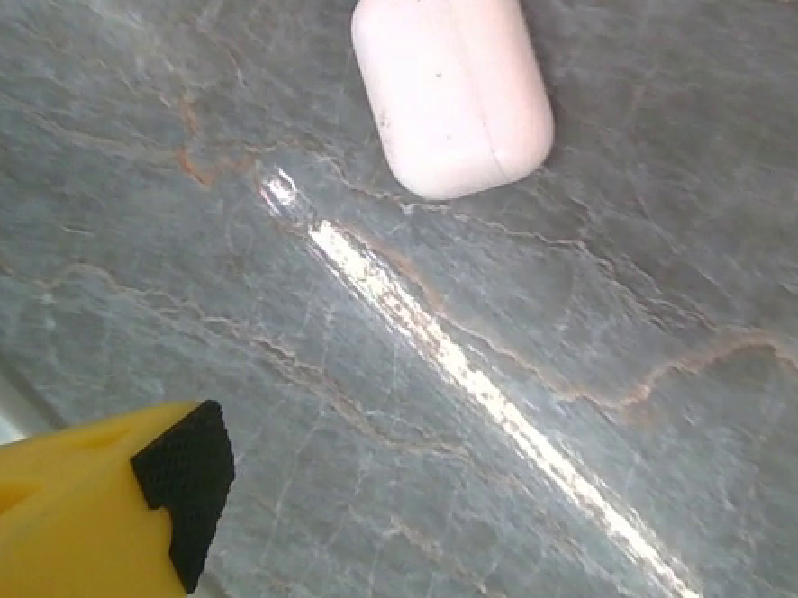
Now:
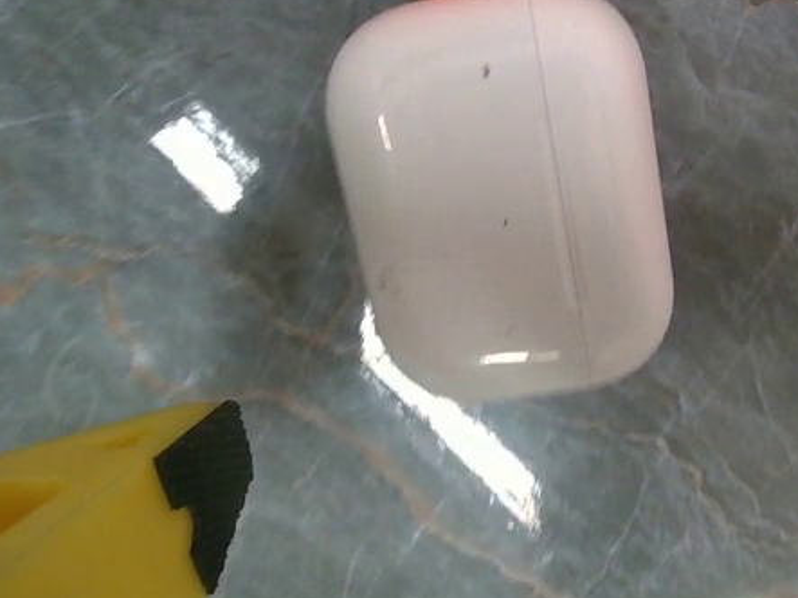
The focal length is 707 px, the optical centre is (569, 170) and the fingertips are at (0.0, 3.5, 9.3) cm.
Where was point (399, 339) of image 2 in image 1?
[394, 152]
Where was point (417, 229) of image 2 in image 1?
[393, 87]
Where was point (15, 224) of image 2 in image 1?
[211, 138]
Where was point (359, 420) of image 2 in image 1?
[393, 242]
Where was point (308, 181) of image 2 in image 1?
[355, 94]
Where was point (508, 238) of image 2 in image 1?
[441, 85]
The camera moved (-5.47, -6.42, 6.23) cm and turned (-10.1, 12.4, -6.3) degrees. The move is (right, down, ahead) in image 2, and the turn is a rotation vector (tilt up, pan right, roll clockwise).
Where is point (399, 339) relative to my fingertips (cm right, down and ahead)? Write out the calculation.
Match in image 1: (394, 152)
Lens distortion: small
Corrected for the turn = (394, 152) rotated by (10.1, -12.4, 6.3) degrees = (224, -12)
Shift in y = -12 - 339 = -351 px
Pixels from centre = -12 - 170 = -182 px
Depth = (focal length * move down - pixels from centre * move ahead) / shift = (707 * (-6.42) - (-182) * 6.23) / (-351) = (-4538.94 - (-1133.86)) / (-351) = -3405.08 / (-351) = 9.7 cm
Right of the camera = (x - centre x) * depth / focal length = (399 - 569) * 9.7 / 707 = -2.3 cm
Down from the camera = (y - centre y) * depth / focal length = (339 - 170) * 9.7 / 707 = 2.3 cm
From the fingertips = (right, down, depth) - fingertips = (-2.3, 2.3, 9.7) - (0.0, 3.5, 9.3) = (-2.3, -1.2, 0.4) cm
If I closed now, would that point be between the fingertips? maybe
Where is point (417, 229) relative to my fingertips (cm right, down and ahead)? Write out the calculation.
Match in image 1: (393, 87)
Lens distortion: small
Corrected for the turn = (393, 87) rotated by (10.1, -12.4, 6.3) degrees = (226, -87)
Shift in y = -87 - 229 = -316 px
Pixels from centre = -87 - 170 = -257 px
Depth = (focal length * move down - pixels from centre * move ahead) / shift = (707 * (-6.42) - (-257) * 6.23) / (-316) = (-4538.94 - (-1601.11)) / (-316) = -2937.83 / (-316) = 9.3 cm
Right of the camera = (x - centre x) * depth / focal length = (417 - 569) * 9.3 / 707 = -2.0 cm
Down from the camera = (y - centre y) * depth / focal length = (229 - 170) * 9.3 / 707 = 0.8 cm
From the fingertips = (right, down, depth) - fingertips = (-2.0, 0.8, 9.3) - (0.0, 3.5, 9.3) = (-2.0, -2.7, 0.0) cm
If I closed now, would that point be between the fingertips? no
